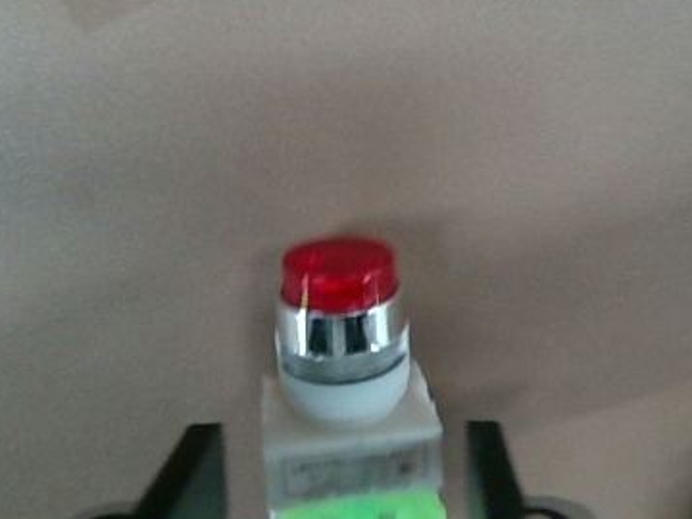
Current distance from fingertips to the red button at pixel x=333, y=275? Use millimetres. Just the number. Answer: 46
